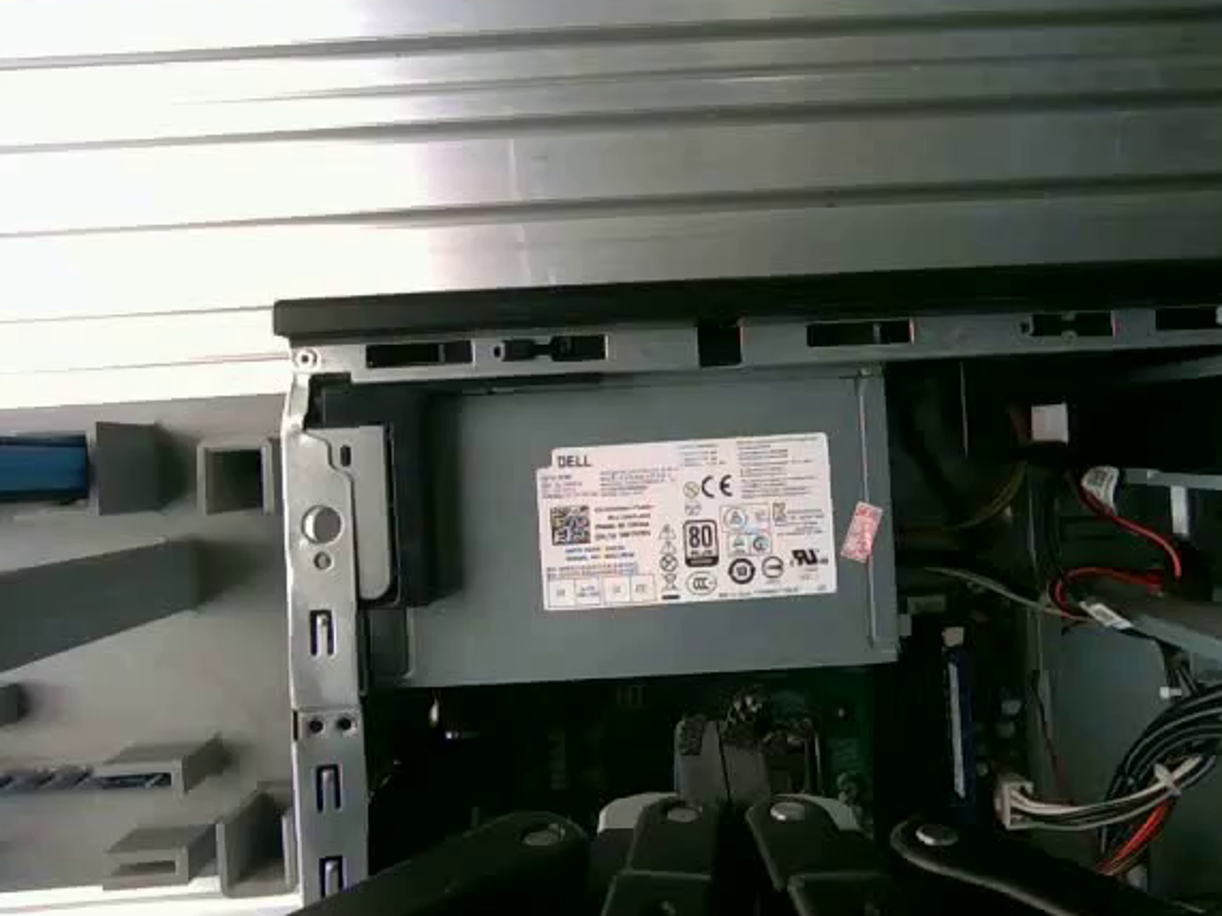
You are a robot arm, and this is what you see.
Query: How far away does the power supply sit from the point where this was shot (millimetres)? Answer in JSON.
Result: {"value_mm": 222}
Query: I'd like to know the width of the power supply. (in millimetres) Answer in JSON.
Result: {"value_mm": 103}
